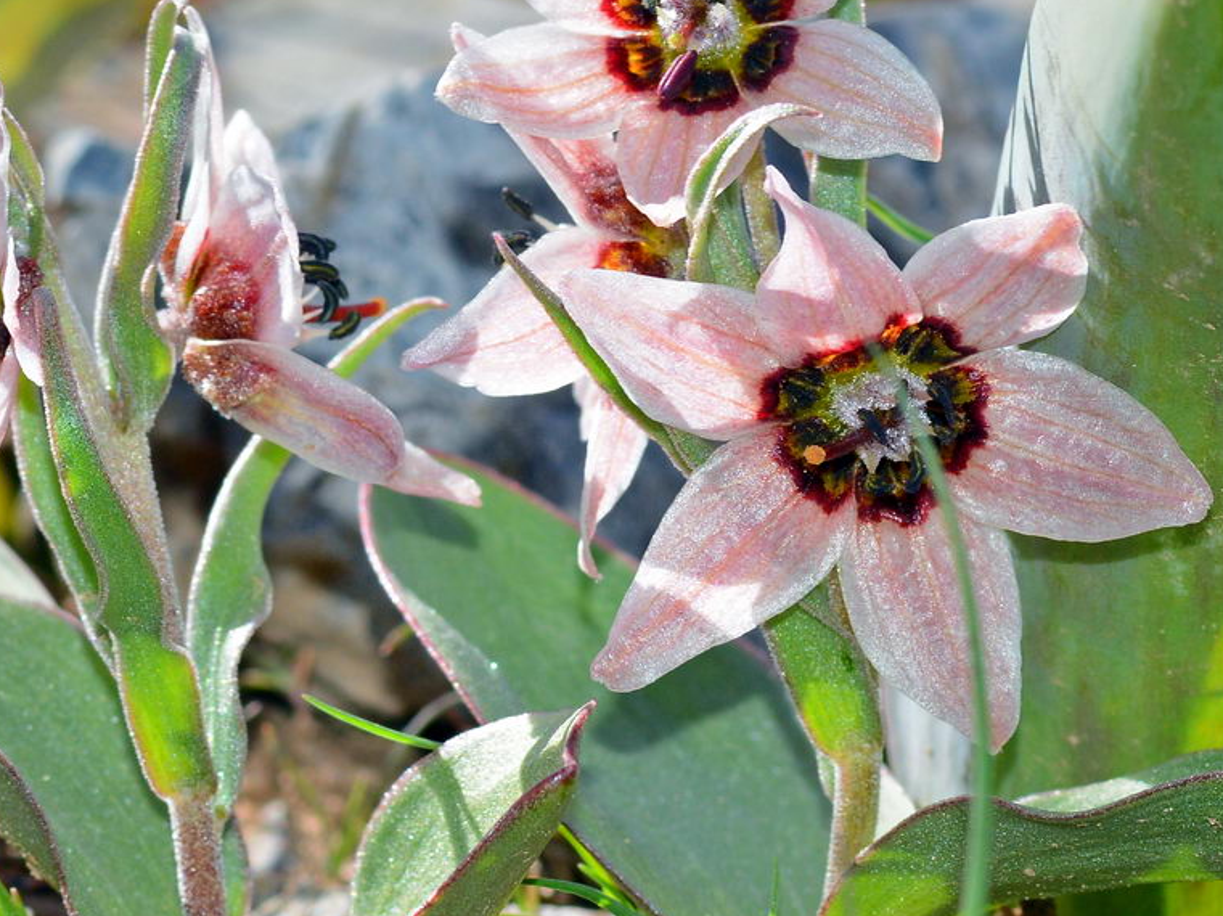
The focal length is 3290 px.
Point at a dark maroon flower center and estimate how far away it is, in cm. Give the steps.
Location: (875, 418)
Endpoints: (785, 458), (984, 373)
Size in the image = √((984 - 785)² + (458 - 373)²) = 216 px
Actual size ≈ 1.3 cm
Depth = focal length × actual size / size in the image = 3290 × 1.3 / 216 = 19.8 cm
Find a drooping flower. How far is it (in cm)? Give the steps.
Location: (862, 453)
Endpoints: (646, 408), (1164, 428)
Size in the image = √((1164 - 646)² + (428 - 408)²) = 518 px
Actual size ≈ 3.1 cm
Depth = focal length × actual size / size in the image = 3290 × 3.1 / 518 = 19.7 cm
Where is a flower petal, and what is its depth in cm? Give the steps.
Location: (720, 563)
Endpoints: (605, 687), (794, 481)
Size in the image = √((794 - 605)² + (687 - 481)²) = 280 px
Actual size ≈ 1.7 cm
Depth = focal length × actual size / size in the image = 3290 × 1.7 / 280 = 20.0 cm
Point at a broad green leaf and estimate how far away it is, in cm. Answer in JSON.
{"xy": [1215, 363], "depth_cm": 20.7}
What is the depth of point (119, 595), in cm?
20.2
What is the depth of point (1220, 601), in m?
0.216
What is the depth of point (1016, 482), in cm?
19.8
